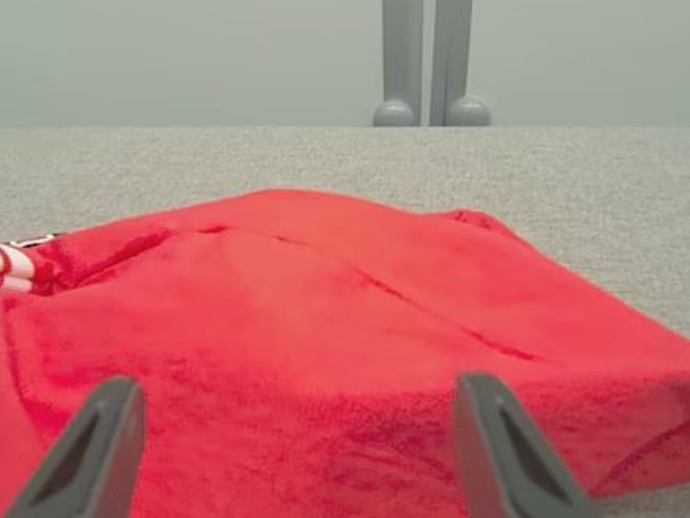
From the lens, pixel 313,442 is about 0.18 metres away.
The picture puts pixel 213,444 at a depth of 0.18 metres.
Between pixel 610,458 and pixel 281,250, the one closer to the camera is pixel 610,458.
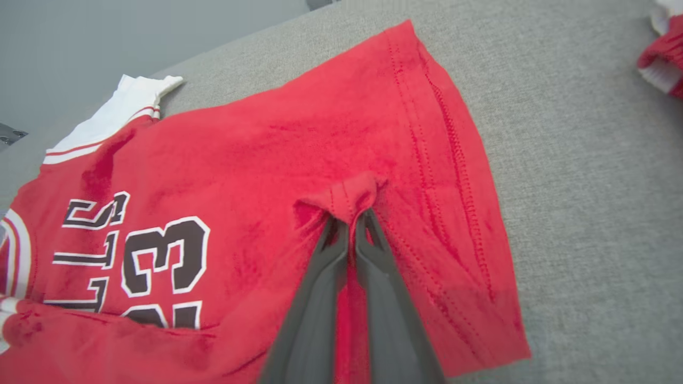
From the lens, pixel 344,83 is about 0.16 metres away.
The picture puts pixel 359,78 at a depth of 0.16 metres.
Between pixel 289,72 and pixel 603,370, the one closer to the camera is pixel 603,370.
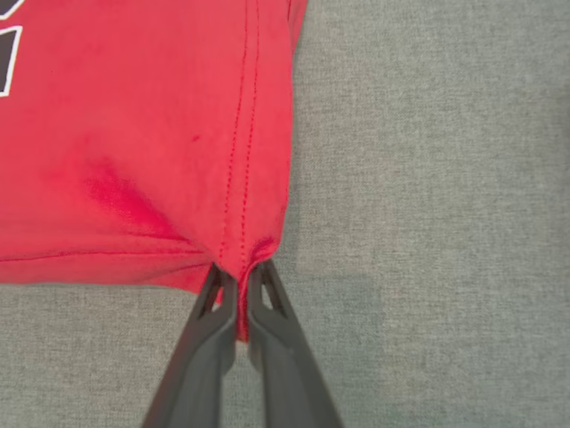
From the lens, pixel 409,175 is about 0.17 metres away.
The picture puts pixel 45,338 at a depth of 0.15 metres.
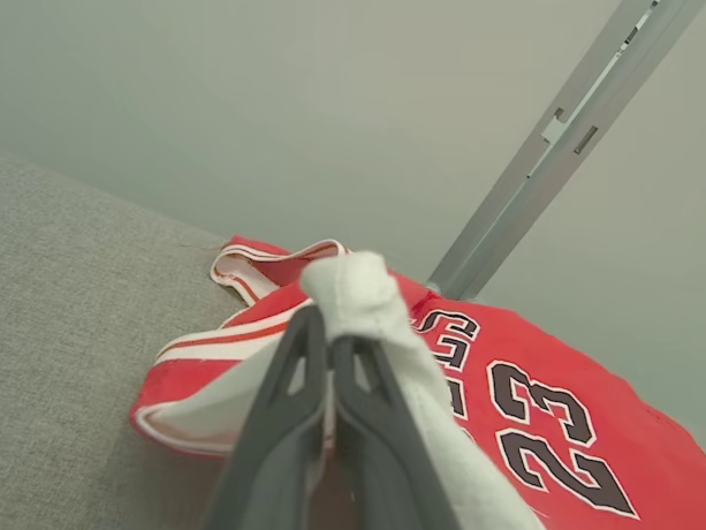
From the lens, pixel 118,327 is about 0.25 metres away.
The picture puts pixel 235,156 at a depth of 0.65 metres.
